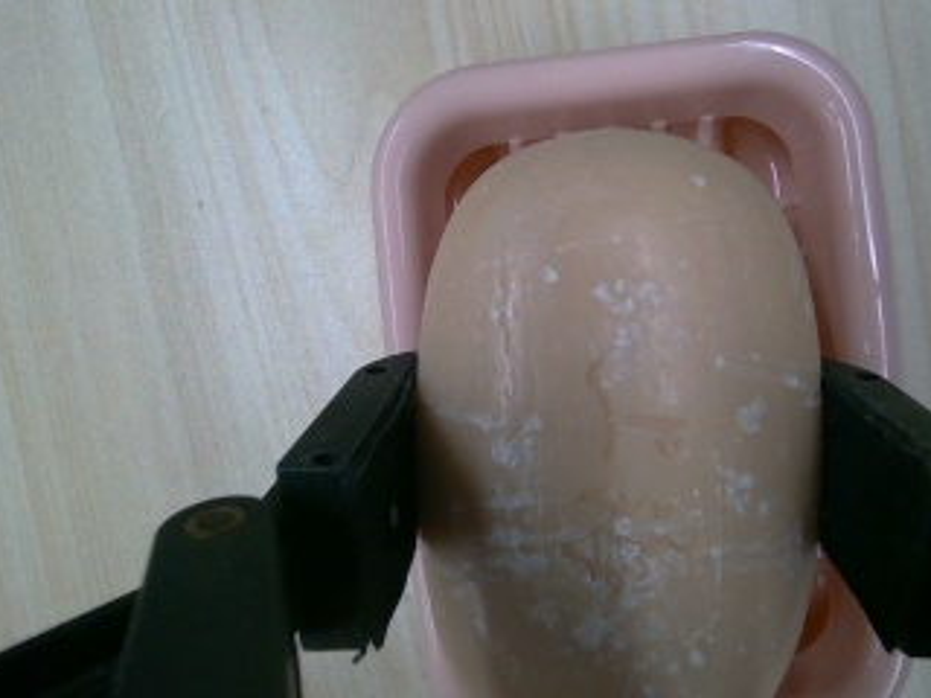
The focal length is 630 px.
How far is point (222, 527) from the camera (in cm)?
6.5
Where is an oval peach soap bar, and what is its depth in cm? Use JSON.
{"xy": [621, 370], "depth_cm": 7.1}
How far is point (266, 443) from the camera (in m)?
0.142
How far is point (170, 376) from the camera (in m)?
0.143
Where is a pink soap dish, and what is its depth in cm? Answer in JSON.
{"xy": [749, 94], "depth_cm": 9.9}
